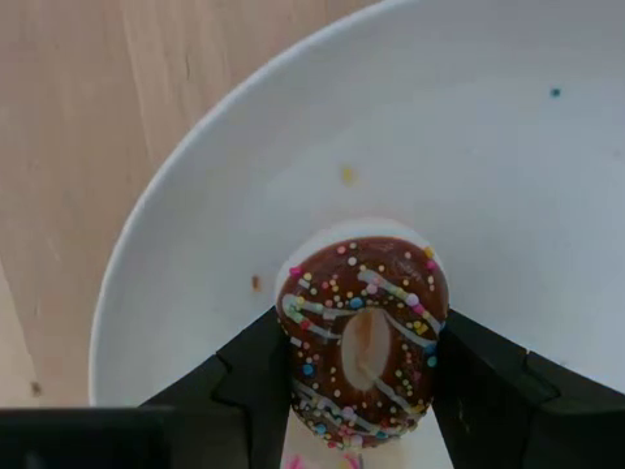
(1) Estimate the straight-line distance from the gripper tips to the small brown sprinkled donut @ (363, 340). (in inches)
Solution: roughly 0.9 in
